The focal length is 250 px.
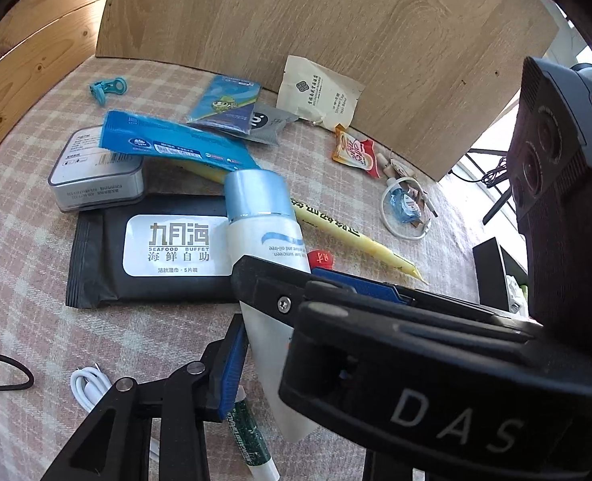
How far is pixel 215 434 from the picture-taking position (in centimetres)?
10.8

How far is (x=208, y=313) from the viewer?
0.14 meters

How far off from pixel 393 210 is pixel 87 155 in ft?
0.94

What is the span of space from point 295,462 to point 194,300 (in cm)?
13.0

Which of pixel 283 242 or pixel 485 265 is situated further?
pixel 485 265

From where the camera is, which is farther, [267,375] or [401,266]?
[401,266]

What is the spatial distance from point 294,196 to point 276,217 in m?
0.09

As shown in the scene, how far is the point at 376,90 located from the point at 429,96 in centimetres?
7.4

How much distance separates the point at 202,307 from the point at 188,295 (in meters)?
0.01

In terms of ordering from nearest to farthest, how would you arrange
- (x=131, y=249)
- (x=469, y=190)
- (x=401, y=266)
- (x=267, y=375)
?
(x=267, y=375) → (x=131, y=249) → (x=401, y=266) → (x=469, y=190)

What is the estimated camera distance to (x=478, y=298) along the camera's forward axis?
283 millimetres

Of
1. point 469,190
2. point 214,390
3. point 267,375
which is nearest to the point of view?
point 214,390

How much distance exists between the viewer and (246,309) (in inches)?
3.99

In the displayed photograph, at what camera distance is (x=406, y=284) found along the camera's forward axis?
0.22m

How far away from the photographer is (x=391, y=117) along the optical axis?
0.916 feet

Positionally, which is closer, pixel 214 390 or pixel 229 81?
pixel 214 390

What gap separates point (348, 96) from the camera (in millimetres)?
262

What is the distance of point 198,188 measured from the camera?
0.17 m

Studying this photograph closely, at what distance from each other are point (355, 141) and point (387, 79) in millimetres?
96

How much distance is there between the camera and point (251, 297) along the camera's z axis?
0.290 ft

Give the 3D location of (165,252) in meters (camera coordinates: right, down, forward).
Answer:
(-0.077, 0.006, 0.132)

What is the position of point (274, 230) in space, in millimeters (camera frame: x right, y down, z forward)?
(-10, -4, 114)

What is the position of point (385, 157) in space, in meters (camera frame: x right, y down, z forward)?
(0.119, -0.110, 0.300)
